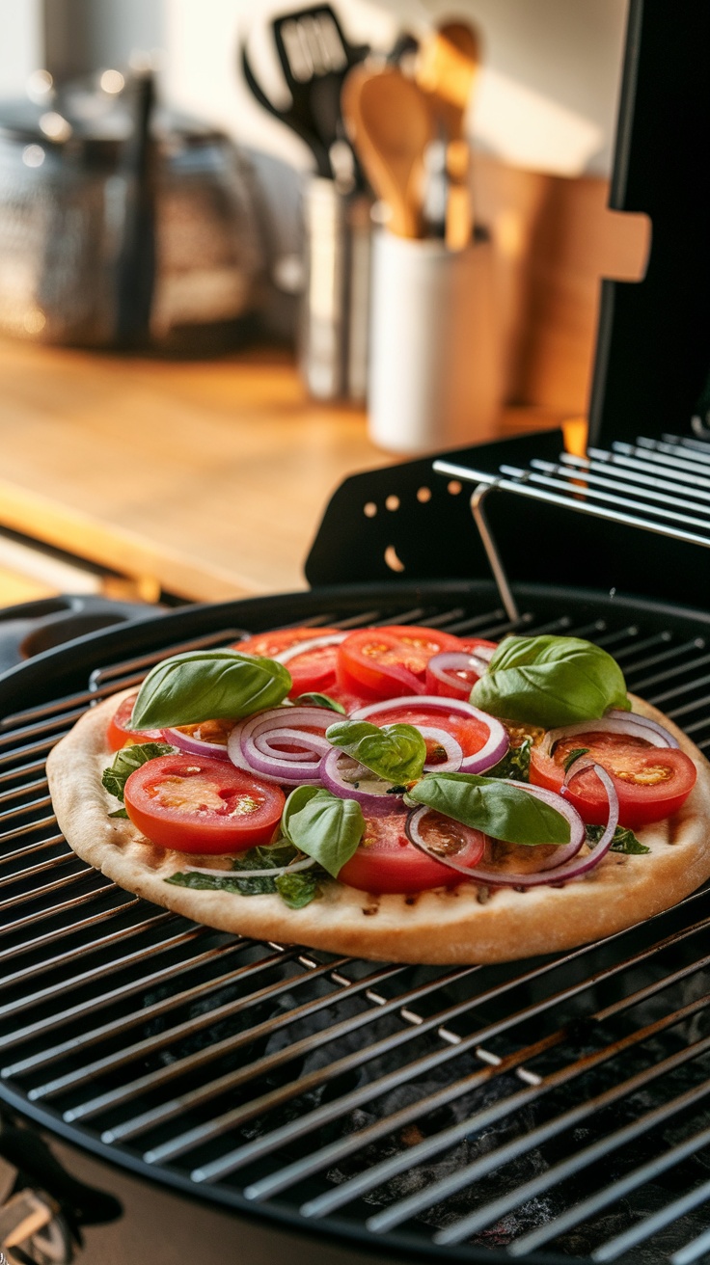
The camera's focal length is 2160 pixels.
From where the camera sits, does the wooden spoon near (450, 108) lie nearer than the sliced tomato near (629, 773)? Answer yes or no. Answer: No.
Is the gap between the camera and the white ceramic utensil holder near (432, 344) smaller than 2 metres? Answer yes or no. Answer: Yes.
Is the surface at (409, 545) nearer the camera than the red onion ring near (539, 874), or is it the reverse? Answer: The red onion ring near (539, 874).
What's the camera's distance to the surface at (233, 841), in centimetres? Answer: Roughly 89.6 centimetres.
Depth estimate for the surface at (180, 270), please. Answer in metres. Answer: Roughly 1.586 metres.
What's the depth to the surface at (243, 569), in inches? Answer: Roughly 50.1 inches.
